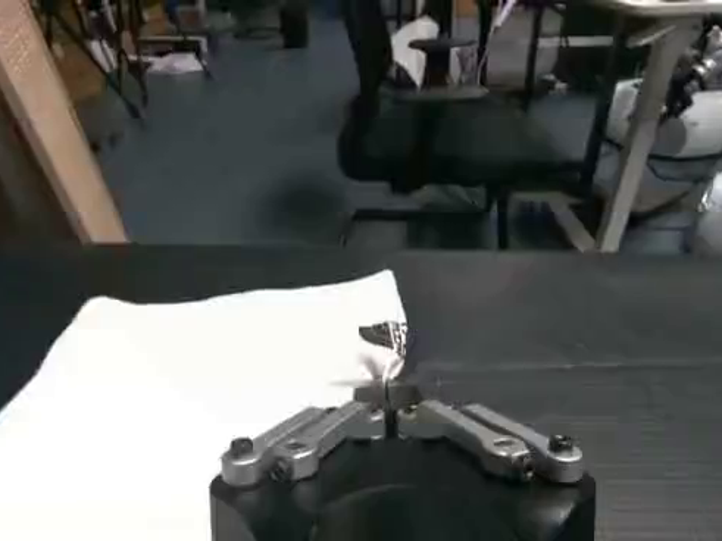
Give me the depth of the spot at 512,322. Report lengths in cm. A rough figure will do.
About 25 centimetres
Where along the depth axis is the spot at 203,406, counting from the camera (cm)? A rough figure will do.
About 22 centimetres
Figure out whether the spot at 153,172 or the spot at 596,368 is nearer the camera.
The spot at 596,368
Straight-line distance, the T-shirt at 183,382 to the spot at 203,406 (cm)? A rough figure will do.
About 2 centimetres
Between the spot at 116,443 and the spot at 250,133, how far is it (cm)? A rough figure will do.
About 298 centimetres
What's the distance to the T-shirt at 183,382 from the camera position (cm)? A rough figure will do.
About 23 centimetres
